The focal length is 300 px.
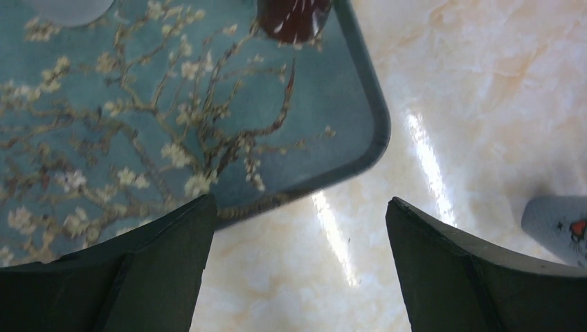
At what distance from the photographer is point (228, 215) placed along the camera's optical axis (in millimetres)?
282

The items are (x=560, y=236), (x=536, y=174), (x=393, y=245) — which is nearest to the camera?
(x=393, y=245)

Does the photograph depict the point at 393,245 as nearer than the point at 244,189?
Yes

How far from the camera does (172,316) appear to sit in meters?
0.100

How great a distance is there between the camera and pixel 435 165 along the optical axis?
0.951 feet

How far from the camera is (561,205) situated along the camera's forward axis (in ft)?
0.845

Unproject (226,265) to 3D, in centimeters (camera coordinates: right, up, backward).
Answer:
(-7.1, -9.8, -29.6)

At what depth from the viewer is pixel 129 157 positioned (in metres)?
0.272

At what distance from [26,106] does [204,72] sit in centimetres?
16.2

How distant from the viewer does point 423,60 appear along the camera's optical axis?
0.276 metres

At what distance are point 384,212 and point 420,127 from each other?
3.51 inches

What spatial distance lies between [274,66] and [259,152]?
7.8 cm

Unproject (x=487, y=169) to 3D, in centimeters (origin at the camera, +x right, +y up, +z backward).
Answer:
(18.6, -0.4, -29.2)

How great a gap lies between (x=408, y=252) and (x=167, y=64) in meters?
0.250

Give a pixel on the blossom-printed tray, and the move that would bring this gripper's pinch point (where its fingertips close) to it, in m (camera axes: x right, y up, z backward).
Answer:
(138, 104), offset (-0.143, 0.075, -0.118)

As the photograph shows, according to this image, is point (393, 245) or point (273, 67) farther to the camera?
point (273, 67)

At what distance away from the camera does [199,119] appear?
0.887 feet

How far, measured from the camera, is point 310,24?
263mm
